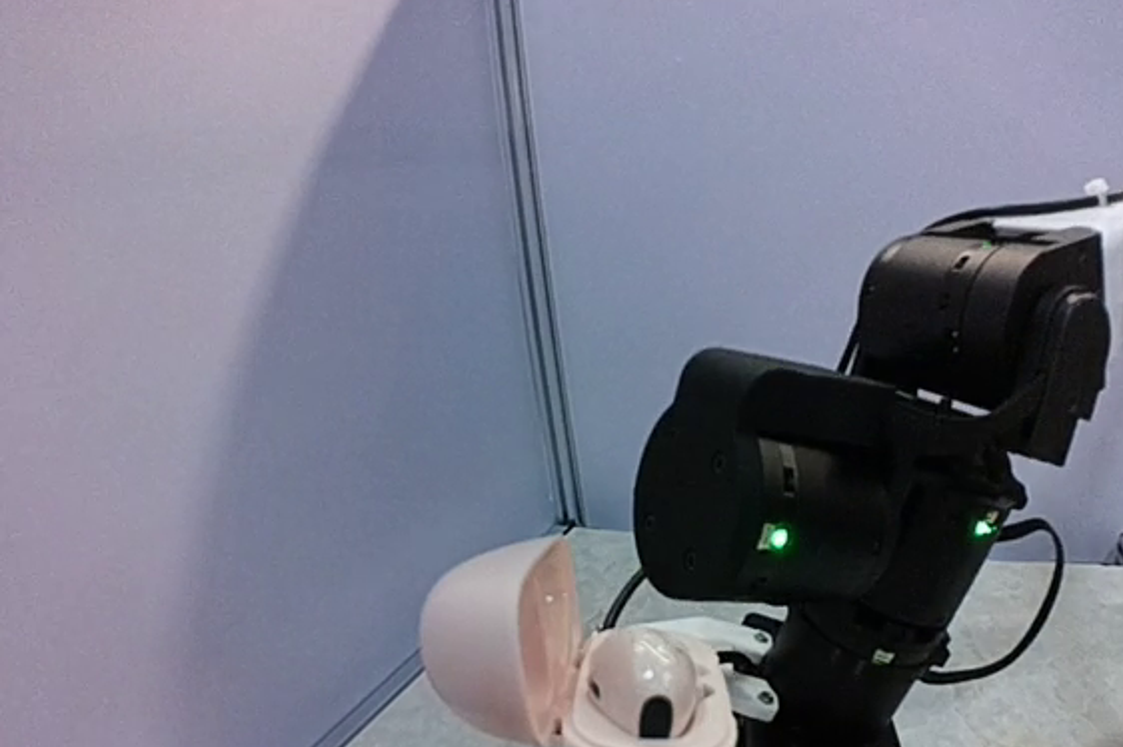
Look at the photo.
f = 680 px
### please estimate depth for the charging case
About 2.8 in.

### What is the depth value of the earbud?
About 2.9 in.

